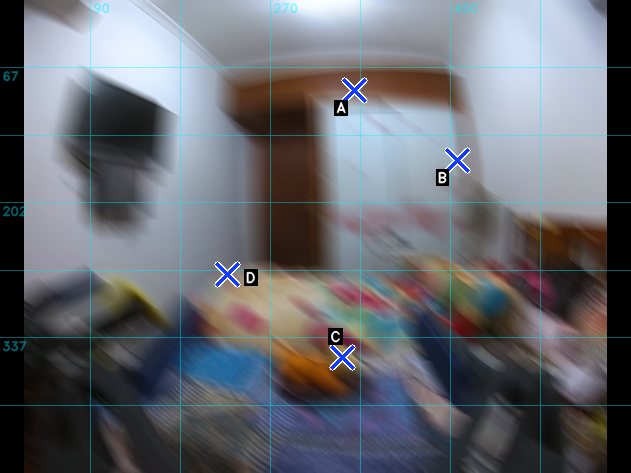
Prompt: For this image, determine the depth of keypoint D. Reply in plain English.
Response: Relative to the camera, keypoint D sits at a depth of 252 centimetres.

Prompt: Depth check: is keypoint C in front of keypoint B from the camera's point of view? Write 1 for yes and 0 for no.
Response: 1

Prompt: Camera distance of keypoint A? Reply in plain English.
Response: Relative to the camera, keypoint A sits at a depth of 217 centimetres.

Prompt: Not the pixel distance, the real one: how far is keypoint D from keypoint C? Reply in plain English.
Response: Keypoint C lies at a distance from keypoint D of about 233 centimetres.

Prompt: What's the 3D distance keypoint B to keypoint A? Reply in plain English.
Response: In the real scene, keypoint B and keypoint A are separated by 123 centimetres, point to point.

